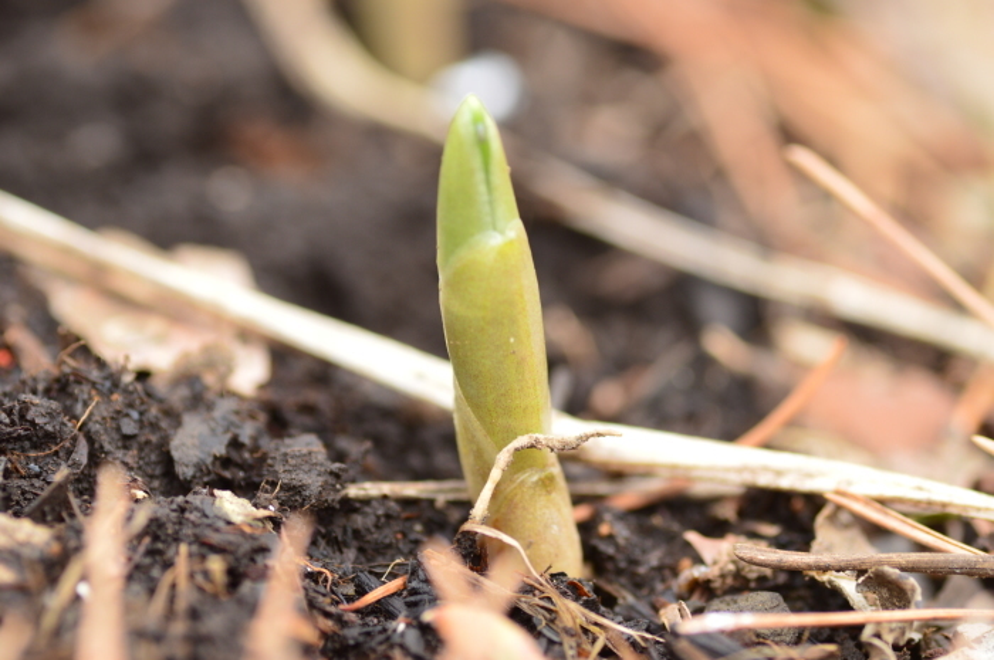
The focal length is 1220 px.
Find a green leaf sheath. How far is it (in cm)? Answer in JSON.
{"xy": [499, 339], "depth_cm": 10.3}
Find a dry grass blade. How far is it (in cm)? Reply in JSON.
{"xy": [744, 439], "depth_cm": 13.5}
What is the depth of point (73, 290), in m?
0.148
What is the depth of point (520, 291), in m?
0.102
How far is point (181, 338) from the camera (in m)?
0.143
